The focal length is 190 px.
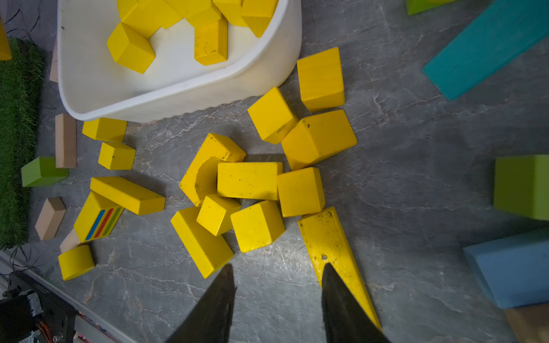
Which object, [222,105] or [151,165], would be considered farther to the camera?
[151,165]

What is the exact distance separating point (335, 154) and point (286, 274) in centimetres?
10.7

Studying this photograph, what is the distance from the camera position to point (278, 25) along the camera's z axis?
106mm

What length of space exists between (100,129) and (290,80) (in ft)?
0.759

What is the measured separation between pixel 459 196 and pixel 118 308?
386mm

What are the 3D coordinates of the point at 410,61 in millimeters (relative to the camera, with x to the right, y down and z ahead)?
(98, -72, 141)

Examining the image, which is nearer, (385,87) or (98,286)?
(385,87)

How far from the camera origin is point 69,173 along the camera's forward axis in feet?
0.991

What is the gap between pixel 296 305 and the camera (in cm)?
16.7

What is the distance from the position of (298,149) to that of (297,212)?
0.045 metres

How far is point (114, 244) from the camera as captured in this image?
258mm

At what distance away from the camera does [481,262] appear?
113 millimetres

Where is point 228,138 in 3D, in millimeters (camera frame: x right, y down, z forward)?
(-46, -26, 188)

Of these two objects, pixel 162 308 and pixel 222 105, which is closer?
pixel 222 105

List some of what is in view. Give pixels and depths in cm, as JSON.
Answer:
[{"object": "yellow wedge", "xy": [327, 237], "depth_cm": 14.4}]

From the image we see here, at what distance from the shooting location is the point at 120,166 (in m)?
0.235

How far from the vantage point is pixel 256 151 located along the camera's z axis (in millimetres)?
184

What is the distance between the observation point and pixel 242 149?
0.620ft
